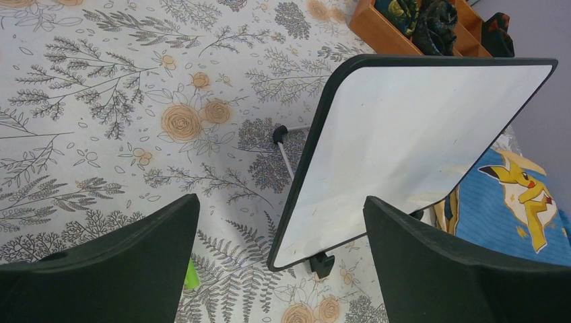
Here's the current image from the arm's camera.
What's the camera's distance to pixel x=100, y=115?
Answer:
Roughly 10.2 in.
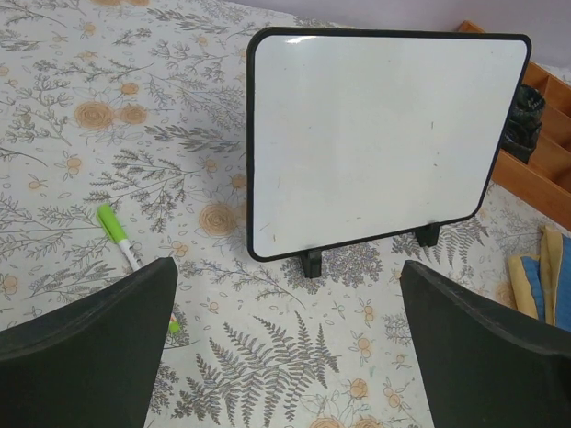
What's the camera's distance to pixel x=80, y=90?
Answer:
Roughly 17.8 in.
